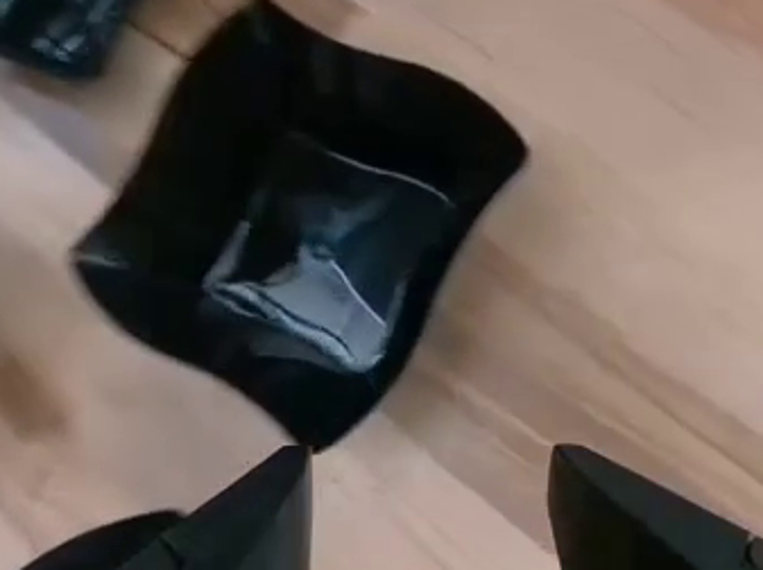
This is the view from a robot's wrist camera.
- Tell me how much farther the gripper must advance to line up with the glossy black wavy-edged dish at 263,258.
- roughly 4.1 in
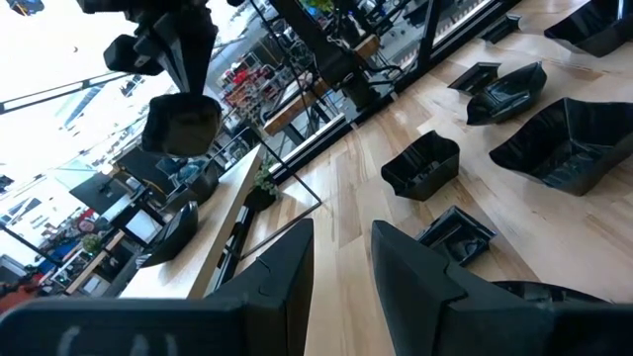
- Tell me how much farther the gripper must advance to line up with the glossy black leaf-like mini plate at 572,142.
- roughly 8.1 in
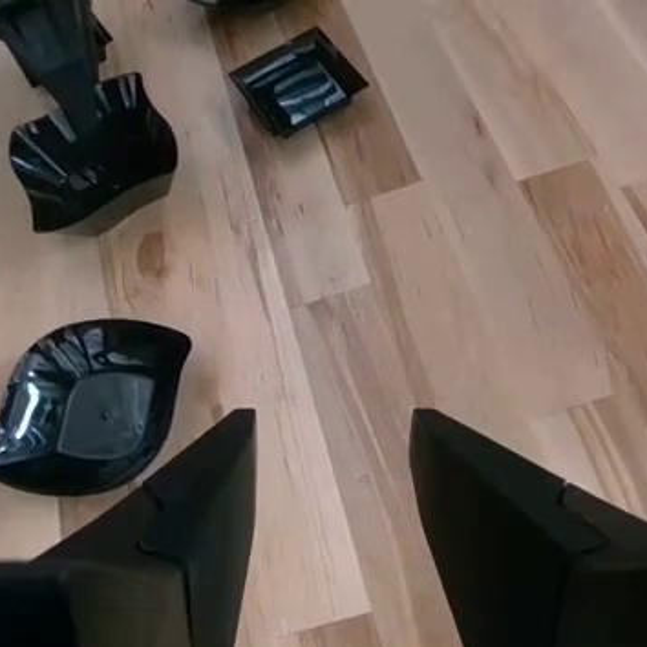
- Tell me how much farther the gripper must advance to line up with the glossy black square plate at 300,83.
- roughly 10.9 in
